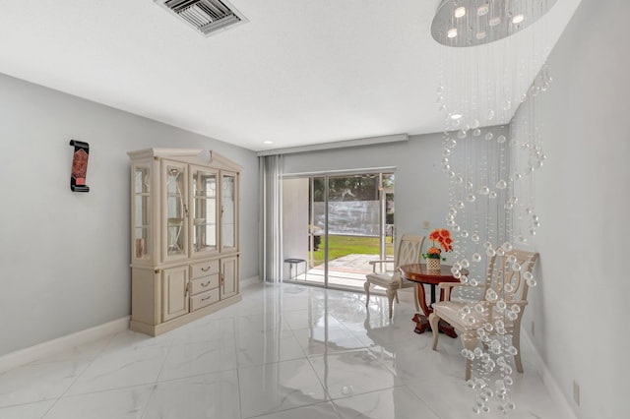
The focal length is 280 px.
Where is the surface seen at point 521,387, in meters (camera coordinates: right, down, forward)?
(1.58, 1.36, 2.17)

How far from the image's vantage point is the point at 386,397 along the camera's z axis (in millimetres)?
2059

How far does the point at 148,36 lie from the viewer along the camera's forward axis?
1933mm

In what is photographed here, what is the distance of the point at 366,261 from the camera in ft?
16.6

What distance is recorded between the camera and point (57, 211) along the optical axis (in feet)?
9.08

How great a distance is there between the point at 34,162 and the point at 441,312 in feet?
13.3

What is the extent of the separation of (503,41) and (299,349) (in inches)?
121

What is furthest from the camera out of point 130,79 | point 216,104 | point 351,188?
point 351,188

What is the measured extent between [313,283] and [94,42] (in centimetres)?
444

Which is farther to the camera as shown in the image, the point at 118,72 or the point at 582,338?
the point at 118,72

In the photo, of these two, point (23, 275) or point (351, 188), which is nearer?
point (23, 275)

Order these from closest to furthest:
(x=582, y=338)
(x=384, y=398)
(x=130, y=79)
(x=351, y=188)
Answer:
(x=582, y=338) < (x=384, y=398) < (x=130, y=79) < (x=351, y=188)

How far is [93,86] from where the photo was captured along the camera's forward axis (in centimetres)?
267

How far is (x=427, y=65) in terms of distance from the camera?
2.30 metres

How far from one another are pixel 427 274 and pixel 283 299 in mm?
2332

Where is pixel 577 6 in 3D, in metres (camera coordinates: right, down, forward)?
(1.55, -1.20, 1.67)

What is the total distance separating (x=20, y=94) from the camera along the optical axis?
2535 mm

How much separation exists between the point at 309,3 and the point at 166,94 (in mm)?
1936

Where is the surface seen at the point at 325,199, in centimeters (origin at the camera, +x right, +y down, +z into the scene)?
(19, -19, 518)

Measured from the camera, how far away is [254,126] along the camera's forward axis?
154 inches

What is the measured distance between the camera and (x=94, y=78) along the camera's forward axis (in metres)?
2.51

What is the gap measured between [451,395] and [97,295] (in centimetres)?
354

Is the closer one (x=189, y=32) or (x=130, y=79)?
(x=189, y=32)
